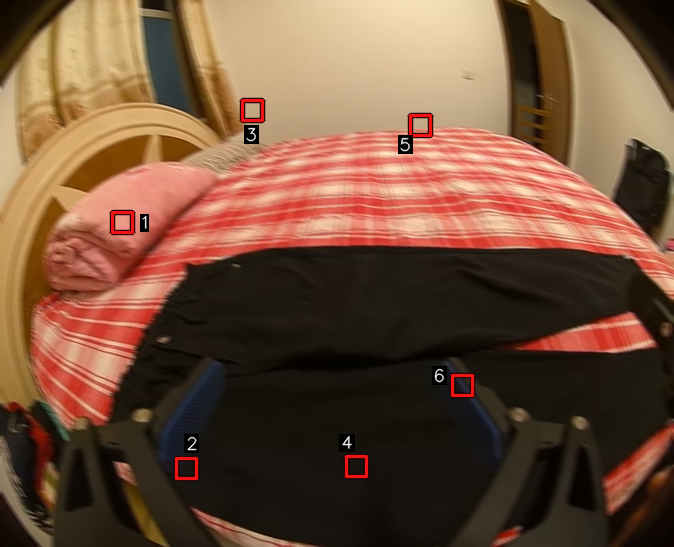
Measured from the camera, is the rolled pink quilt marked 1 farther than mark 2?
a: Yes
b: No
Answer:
a
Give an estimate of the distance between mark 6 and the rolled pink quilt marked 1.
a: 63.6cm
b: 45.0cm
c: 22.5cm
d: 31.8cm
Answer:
a
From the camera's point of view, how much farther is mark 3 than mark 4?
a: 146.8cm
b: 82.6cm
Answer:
a
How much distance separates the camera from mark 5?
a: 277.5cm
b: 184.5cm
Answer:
b
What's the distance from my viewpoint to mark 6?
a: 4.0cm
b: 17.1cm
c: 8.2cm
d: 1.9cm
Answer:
c
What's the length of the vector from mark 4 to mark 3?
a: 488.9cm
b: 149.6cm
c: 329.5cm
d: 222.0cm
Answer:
d
